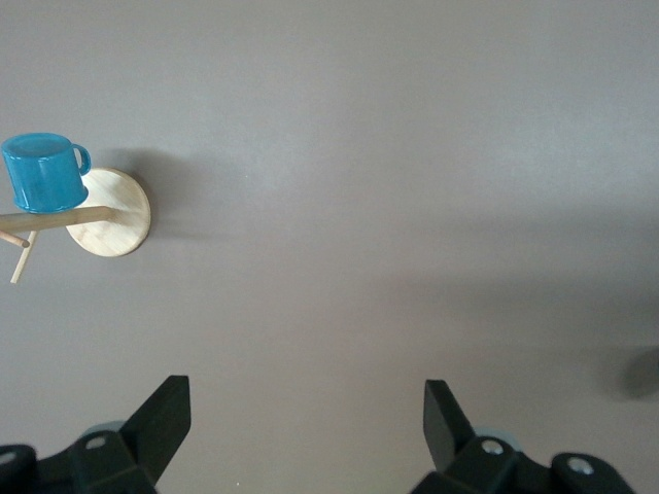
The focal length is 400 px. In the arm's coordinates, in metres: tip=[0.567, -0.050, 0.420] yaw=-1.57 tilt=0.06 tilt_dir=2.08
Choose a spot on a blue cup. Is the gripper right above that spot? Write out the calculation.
Blue cup: pixel (44, 170)
Where the gripper would land: (342, 258)
Offset right in the picture: about -0.319 m
Offset up in the picture: about 0.122 m
Picture right, in the arm's axes = (cos(yaw), sin(yaw)) = (cos(-1.57), sin(-1.57)) = (0.001, -1.000)
Picture up, in the arm's axes = (-sin(yaw), cos(yaw)) = (1.000, 0.001)
Move = offset right * picture right + offset up * picture up = -0.319 * (0.001, -1.000) + 0.122 * (1.000, 0.001) = (0.122, 0.319) m
Target = tip + move = (0.567, -0.050) + (0.122, 0.319) = (0.689, 0.269) m
Distance to move = sqrt(0.122^2 + 0.319^2) = 0.342 m
Lined up (within 0.02 m)? 0.342 >= 0.02, so no
